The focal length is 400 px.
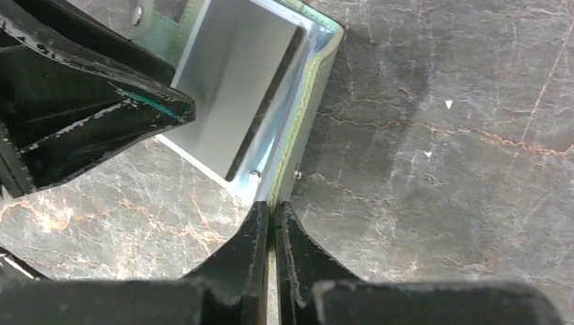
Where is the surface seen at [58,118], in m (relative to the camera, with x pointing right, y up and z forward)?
(-0.094, 0.018, 0.161)

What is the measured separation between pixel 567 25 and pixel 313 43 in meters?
0.102

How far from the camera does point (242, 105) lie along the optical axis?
20.8 cm

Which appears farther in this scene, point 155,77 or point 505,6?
point 155,77

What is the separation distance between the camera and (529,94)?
0.166 metres

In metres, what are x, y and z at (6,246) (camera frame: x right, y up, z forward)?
(-0.225, -0.067, 0.312)

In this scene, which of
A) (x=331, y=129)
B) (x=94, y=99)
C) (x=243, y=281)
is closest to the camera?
(x=243, y=281)

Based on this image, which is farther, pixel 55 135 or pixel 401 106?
pixel 401 106

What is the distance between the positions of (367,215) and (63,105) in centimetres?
14.5

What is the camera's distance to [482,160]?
17.7 cm

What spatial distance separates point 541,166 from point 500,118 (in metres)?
0.026

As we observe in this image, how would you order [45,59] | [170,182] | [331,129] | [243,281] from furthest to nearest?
[170,182]
[331,129]
[45,59]
[243,281]

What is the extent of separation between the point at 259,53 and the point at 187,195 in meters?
0.095

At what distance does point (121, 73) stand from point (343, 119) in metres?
0.102

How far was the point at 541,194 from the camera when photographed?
17.1 centimetres

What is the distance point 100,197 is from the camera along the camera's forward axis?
264 millimetres

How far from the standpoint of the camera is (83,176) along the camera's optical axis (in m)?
0.266

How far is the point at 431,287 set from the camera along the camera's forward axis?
0.034m

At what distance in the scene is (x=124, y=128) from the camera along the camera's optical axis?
18.2cm

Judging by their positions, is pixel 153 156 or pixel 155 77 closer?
pixel 155 77

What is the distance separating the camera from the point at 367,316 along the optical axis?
0.032 metres

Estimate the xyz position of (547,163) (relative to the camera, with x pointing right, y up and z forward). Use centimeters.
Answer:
(10.8, 0.0, 16.8)

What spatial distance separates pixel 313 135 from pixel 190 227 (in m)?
0.097
